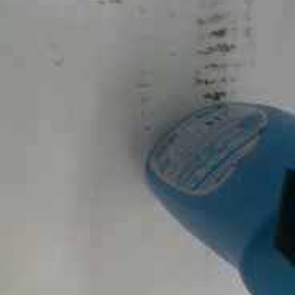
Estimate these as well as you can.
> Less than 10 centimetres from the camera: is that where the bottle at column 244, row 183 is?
no
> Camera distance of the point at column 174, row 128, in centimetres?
26.4 centimetres
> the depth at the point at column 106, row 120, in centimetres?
26.3 centimetres
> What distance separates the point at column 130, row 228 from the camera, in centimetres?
28.0 centimetres
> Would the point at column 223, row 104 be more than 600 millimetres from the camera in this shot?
no
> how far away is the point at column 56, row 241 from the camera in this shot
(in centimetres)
26.8 centimetres
